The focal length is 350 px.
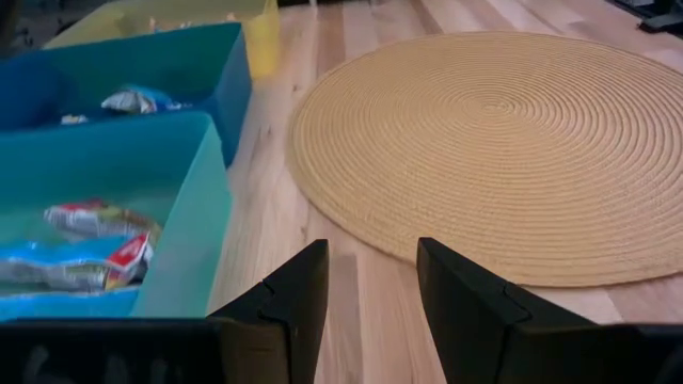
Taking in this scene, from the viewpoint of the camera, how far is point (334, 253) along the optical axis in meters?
0.224

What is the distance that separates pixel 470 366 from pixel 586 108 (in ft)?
1.048

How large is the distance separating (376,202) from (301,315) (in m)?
0.187

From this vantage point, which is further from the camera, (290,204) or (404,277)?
(290,204)

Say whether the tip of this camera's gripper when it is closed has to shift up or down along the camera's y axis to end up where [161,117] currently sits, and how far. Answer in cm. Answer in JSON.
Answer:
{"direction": "up", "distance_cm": 7.2}

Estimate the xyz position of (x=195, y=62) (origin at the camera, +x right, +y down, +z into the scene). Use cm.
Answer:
(-16.9, -15.3, 39.3)

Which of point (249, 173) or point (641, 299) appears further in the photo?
point (249, 173)

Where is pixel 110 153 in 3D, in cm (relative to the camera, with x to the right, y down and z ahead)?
(-17.1, -3.1, 25.1)

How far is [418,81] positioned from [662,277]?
0.871 feet

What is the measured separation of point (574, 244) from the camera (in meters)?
0.207

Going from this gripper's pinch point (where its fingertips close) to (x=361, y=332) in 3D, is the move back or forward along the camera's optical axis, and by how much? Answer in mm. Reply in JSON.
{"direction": "forward", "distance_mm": 75}

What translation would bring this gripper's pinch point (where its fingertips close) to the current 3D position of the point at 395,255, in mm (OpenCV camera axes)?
(22, 18, 106)

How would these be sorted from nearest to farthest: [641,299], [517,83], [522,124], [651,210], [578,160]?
1. [641,299]
2. [651,210]
3. [578,160]
4. [522,124]
5. [517,83]

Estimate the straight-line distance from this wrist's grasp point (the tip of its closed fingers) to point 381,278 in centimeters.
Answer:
10.2

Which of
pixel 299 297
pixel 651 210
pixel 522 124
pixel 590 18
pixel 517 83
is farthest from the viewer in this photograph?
pixel 590 18

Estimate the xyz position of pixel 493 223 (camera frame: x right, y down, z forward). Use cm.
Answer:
(9.8, 1.8, 22.5)

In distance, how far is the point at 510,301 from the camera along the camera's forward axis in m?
0.066

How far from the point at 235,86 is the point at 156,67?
143 millimetres

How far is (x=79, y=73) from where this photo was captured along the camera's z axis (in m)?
0.392

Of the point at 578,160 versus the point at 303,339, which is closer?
the point at 303,339

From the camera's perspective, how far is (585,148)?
0.267 m

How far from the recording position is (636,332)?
1.40 inches

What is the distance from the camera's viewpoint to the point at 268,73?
1.406 ft

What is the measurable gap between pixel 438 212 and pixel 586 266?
0.090 meters

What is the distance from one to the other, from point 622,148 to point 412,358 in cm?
23.2

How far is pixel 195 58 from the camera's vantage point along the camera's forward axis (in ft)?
1.280

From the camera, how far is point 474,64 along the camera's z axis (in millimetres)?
383
